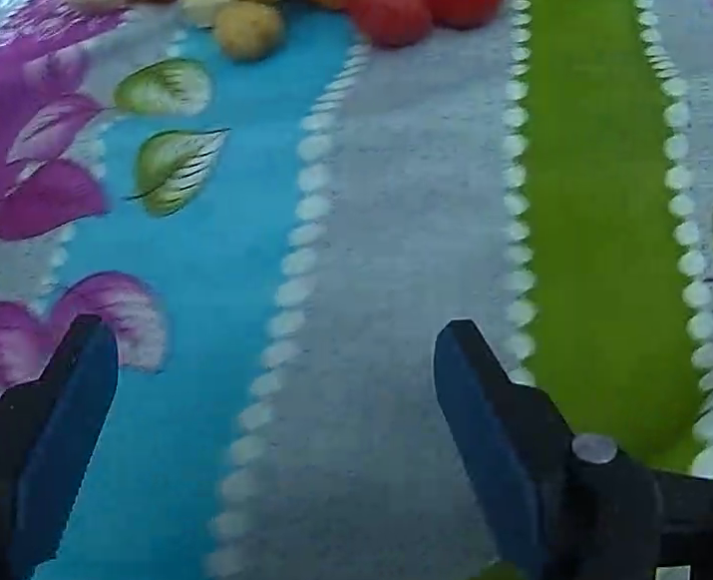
What depth does the camera see the surface at (200, 386) at?
A) 7 cm
B) 15 cm
C) 4 cm
B
Please report the distance between the lens and the surface at (56, 335).
A) 47 cm
B) 9 cm
C) 27 cm
D) 16 cm
D
Depth estimate for the surface at (545, 338), please.
A) 14 cm
B) 29 cm
C) 10 cm
D) 20 cm
A
